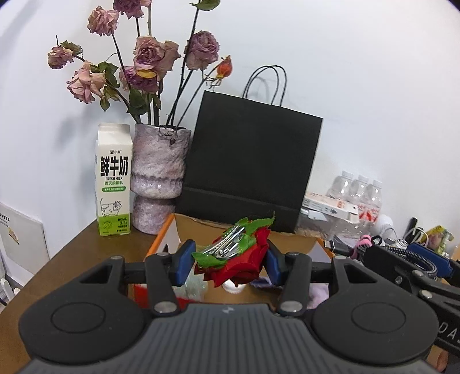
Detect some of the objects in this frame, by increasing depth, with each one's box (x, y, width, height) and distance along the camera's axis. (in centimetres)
- dried pink rose: [67, 61, 39, 43]; 25.6 cm
- dried pink rose: [133, 36, 47, 45]; 26.4 cm
- dried pink rose: [186, 31, 34, 39]; 28.7 cm
- dried pink rose: [119, 66, 40, 27]; 30.8 cm
- milk carton: [95, 123, 38, 113]; 36.5 cm
- stone flower vase: [131, 124, 60, 110]; 40.5 cm
- white flat box: [302, 192, 57, 32]; 42.0 cm
- black paper bag: [176, 91, 146, 141]; 42.1 cm
- open cardboard box: [134, 213, 199, 95]; 43.6 cm
- clear plastic bottle: [360, 180, 22, 42]; 53.3 cm
- clear plastic bottle: [326, 171, 27, 30]; 53.4 cm
- clear plastic bottle: [345, 175, 24, 44]; 54.0 cm

